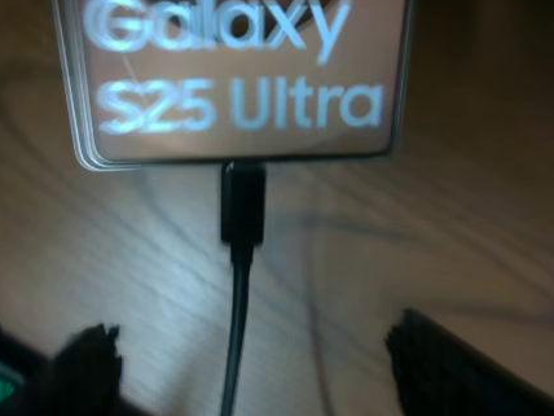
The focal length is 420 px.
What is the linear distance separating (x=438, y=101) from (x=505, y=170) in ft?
0.180

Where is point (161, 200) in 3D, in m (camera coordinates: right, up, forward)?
(-0.075, 0.005, 0.265)

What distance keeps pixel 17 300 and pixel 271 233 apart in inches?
7.47

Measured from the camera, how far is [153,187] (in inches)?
10.38

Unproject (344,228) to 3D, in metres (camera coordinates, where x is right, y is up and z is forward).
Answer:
(0.041, -0.013, 0.261)

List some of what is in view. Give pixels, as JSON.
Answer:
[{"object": "charger", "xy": [243, 210]}]

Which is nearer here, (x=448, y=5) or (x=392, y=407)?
(x=448, y=5)

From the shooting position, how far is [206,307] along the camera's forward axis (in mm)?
276

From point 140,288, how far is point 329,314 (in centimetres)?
12.6

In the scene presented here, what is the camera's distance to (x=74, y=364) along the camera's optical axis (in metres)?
0.071

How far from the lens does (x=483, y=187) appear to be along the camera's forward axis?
0.825ft

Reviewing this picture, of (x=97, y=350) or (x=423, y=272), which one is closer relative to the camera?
(x=97, y=350)

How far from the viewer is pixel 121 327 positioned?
0.283m

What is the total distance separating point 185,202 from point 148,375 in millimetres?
127

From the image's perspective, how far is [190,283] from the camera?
0.898 ft

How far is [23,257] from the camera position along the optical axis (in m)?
0.279

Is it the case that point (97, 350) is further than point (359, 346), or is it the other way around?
point (359, 346)

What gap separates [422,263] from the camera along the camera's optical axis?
261 millimetres
